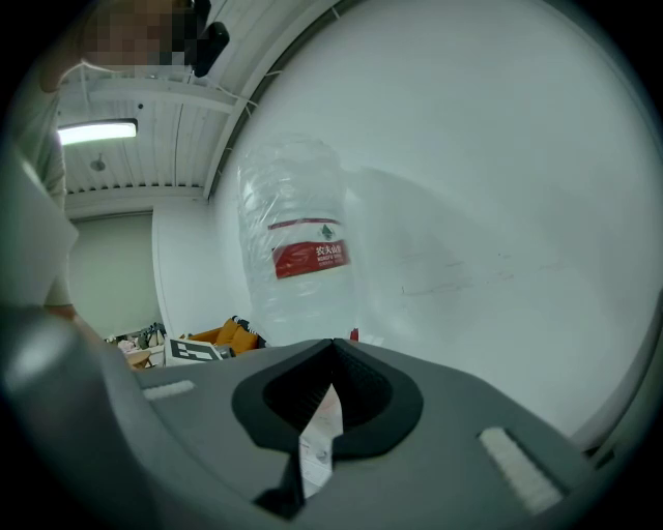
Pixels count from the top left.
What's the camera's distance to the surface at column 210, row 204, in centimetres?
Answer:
~230.7 centimetres
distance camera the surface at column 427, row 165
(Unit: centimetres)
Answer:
~34.1 centimetres
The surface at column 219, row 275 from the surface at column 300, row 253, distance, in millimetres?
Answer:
~2755 millimetres
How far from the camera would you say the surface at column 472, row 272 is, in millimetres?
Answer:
~306 millimetres
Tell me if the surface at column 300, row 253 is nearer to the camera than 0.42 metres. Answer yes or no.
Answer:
Yes
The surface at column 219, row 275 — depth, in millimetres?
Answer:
~2279 millimetres
